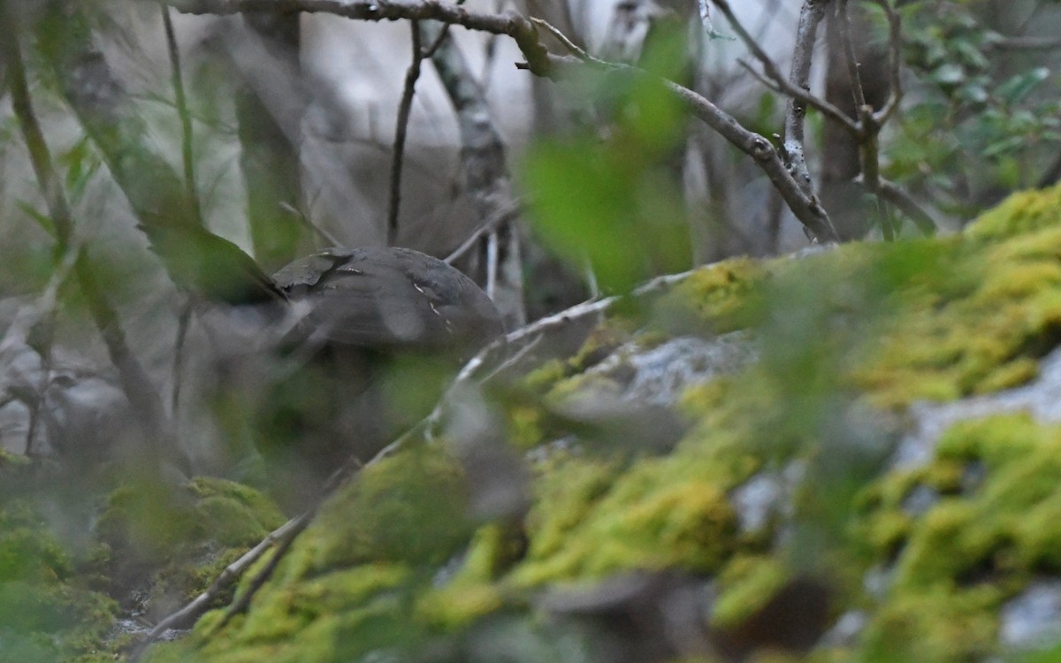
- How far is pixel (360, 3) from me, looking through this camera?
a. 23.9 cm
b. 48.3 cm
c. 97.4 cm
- c.
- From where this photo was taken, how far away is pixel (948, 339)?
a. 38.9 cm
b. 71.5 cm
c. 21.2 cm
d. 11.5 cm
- b.
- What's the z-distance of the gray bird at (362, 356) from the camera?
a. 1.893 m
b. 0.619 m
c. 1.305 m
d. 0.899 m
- d.
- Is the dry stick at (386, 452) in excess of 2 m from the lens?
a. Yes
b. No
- b.
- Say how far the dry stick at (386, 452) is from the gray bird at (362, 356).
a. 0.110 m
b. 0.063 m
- a.
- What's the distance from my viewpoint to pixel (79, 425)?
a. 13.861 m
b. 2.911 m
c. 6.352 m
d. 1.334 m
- d.
